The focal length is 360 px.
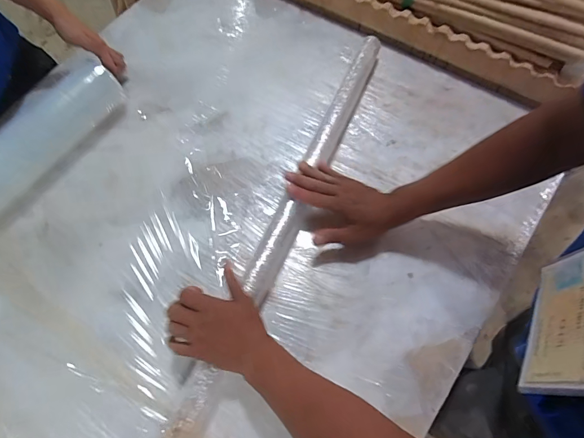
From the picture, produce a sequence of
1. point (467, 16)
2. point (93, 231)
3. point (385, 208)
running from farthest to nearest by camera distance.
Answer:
point (467, 16)
point (93, 231)
point (385, 208)

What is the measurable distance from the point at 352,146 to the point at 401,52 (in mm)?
254

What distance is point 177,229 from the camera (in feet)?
2.055

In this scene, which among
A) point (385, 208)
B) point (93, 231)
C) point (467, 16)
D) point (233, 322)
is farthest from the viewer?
point (467, 16)

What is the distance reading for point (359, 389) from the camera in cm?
51.3

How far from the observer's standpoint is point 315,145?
2.167ft

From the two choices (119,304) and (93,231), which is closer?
(119,304)

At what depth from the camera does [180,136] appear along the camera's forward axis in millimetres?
710

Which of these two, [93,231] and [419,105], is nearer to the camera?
[93,231]

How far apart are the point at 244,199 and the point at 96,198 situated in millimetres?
277

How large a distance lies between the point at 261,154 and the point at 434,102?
36.9 cm

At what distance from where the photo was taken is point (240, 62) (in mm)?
797

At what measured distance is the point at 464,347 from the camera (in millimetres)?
555

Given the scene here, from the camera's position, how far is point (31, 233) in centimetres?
62.1

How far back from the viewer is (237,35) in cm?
83.3

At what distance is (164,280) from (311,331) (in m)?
0.254

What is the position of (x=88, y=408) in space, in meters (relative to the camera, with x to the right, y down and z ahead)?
(-0.307, 0.286, 0.513)

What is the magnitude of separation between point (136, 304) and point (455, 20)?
0.776 metres

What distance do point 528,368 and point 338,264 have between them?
14.47 inches

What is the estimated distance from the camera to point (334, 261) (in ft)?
1.966

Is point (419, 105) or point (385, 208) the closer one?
point (385, 208)

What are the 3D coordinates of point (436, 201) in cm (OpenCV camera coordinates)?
(21.5, -2.5, 54.6)

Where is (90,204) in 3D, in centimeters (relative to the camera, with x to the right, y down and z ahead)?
(-37.2, -2.7, 64.9)
